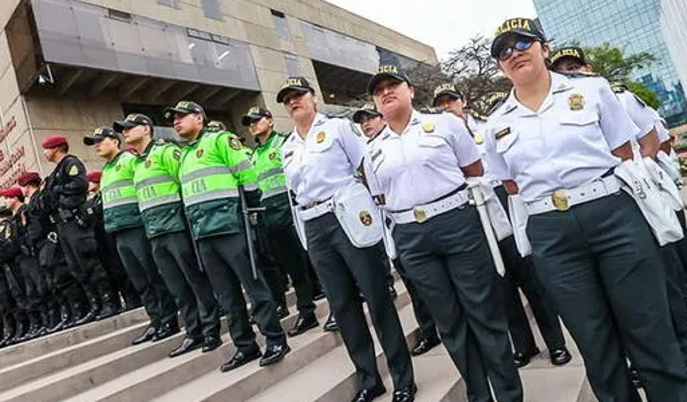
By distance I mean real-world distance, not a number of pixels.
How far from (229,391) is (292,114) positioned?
1.69 m

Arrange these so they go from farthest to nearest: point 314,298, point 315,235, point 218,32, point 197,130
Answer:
point 218,32 → point 314,298 → point 197,130 → point 315,235

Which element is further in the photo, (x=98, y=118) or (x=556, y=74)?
(x=98, y=118)

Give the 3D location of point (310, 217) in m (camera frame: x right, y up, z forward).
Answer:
(-0.20, -0.10, 3.09)

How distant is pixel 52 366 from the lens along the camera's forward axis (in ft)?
12.3

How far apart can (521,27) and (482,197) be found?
82 centimetres

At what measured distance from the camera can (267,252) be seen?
4.54 metres

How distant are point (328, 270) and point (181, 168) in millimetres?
1471

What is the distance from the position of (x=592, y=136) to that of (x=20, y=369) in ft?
12.6

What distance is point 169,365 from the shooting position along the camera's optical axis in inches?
134

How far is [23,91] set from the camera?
547 inches

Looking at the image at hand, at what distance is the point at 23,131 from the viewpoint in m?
14.0

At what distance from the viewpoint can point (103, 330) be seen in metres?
4.65

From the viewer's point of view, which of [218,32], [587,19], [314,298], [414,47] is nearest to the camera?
[314,298]

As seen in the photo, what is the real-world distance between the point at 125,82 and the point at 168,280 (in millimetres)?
13845

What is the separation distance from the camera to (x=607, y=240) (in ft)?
6.53

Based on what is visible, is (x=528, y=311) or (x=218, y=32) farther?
(x=218, y=32)

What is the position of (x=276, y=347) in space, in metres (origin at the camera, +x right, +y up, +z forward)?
(-0.44, -0.96, 3.38)

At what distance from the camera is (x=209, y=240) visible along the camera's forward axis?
3.53 meters

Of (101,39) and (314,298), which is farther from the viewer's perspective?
(101,39)

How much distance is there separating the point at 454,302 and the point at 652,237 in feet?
2.92

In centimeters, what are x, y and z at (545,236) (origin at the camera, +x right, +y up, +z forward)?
(78, -14, 208)

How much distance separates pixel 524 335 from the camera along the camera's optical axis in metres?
3.43
